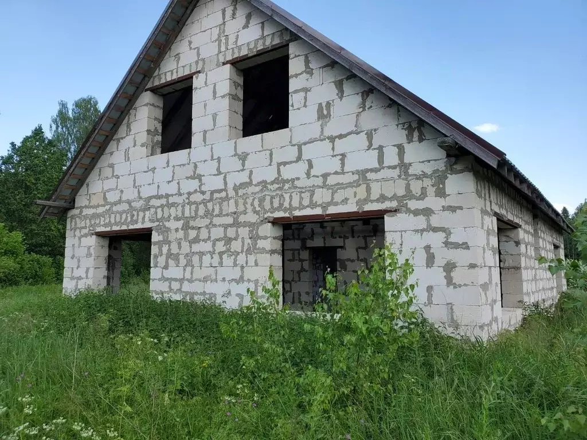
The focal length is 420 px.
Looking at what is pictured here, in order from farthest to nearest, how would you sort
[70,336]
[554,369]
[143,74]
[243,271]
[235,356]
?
[143,74], [243,271], [70,336], [235,356], [554,369]

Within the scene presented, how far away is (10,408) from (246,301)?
391 centimetres

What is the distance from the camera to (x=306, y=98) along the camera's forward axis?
6.92 m

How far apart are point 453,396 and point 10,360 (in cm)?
451

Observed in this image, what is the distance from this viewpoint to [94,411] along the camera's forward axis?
12.5 ft

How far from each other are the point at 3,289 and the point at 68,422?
16.2m

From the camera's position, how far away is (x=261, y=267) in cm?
711

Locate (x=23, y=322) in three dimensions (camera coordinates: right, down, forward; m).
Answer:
(-4.22, 1.60, 6.59)

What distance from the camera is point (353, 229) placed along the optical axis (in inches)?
420

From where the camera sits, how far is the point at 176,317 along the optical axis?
6.74m

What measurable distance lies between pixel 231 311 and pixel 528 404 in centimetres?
458

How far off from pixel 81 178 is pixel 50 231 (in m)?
15.6

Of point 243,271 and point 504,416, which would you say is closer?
point 504,416

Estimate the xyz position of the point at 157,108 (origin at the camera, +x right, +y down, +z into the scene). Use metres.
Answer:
(-3.02, -2.49, 9.41)

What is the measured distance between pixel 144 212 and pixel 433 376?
674cm

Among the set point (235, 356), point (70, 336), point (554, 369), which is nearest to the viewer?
point (554, 369)

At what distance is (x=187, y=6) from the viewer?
863 centimetres

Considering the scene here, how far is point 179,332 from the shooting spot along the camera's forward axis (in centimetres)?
613

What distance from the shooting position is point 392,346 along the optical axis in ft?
11.6

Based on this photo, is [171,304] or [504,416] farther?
[171,304]

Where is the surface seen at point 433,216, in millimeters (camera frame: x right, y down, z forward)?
(1876, -50, 5668)

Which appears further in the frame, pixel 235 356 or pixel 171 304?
pixel 171 304

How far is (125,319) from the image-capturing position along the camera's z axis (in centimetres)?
657
